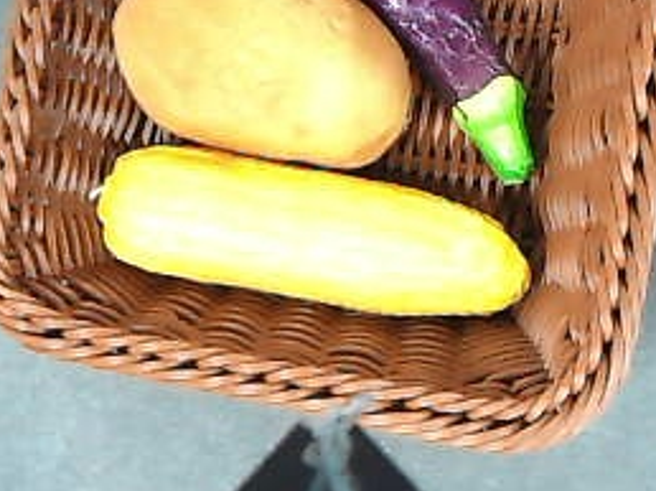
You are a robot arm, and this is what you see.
1. Which is farther away in this picture, the spot at pixel [400, 479] or the spot at pixel [191, 31]?
A: the spot at pixel [400, 479] B: the spot at pixel [191, 31]
B
2. I'd like the distance from the camera to the basket @ [36, 108].
A: 23.1 centimetres B: 34.4 centimetres
B
3. How far away does the spot at pixel [608, 52] sit from the point where this was shot?
A: 19.9 centimetres B: 32.5 centimetres
B
4. distance from the basket @ [36, 108] to the spot at pixel [191, 31]?
A: 2.9 centimetres B: 1.5 centimetres C: 5.7 centimetres D: 0.8 centimetres
C
5. How far would I have to move to get from the spot at pixel [354, 44] to the spot at pixel [608, 52] in a straight line?
A: 4.3 centimetres B: 12.1 centimetres C: 2.6 centimetres D: 7.2 centimetres
D
6. Camera-to-spot at pixel [415, 169] range?
A: 23.8 centimetres B: 37.1 centimetres
B
